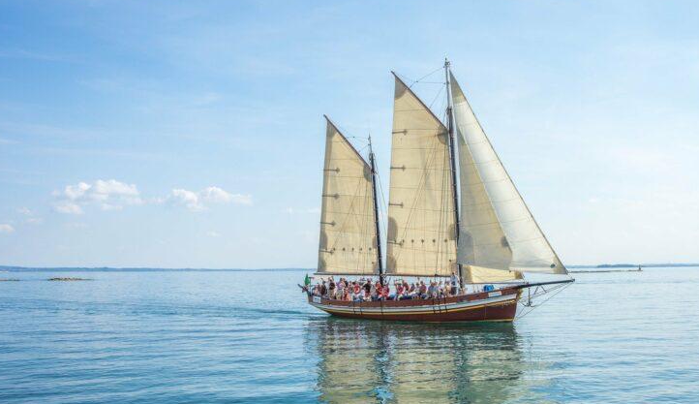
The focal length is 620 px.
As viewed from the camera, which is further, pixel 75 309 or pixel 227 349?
pixel 75 309

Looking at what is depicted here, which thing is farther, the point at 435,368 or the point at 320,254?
the point at 320,254

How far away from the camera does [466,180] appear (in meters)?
45.5

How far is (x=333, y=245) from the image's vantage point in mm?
58418

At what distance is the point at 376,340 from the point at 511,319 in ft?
41.5

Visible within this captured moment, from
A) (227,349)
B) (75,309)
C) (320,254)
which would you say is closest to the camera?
(227,349)

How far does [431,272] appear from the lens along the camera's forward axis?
5252cm

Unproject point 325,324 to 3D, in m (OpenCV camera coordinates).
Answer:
(-2.07, 10.68, 53.96)

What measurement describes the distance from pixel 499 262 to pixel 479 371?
15929mm

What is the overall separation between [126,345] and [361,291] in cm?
2202

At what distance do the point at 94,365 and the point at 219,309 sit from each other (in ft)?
137

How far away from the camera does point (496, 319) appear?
4799cm

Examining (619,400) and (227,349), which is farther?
(227,349)

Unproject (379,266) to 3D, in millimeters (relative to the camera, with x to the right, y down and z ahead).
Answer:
(2785, 6103, 57991)

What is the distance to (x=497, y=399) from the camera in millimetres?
23765

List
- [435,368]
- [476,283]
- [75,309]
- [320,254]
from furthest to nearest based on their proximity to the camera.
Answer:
1. [75,309]
2. [320,254]
3. [476,283]
4. [435,368]

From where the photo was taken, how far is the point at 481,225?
44943 mm

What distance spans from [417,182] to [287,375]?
26478 millimetres

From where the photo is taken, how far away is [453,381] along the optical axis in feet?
88.4

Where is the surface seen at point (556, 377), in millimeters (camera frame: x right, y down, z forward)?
(9504, 8055, 28231)

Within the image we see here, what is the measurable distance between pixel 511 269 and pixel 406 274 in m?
11.7

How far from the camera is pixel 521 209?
4321 cm

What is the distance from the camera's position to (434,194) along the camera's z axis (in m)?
52.0
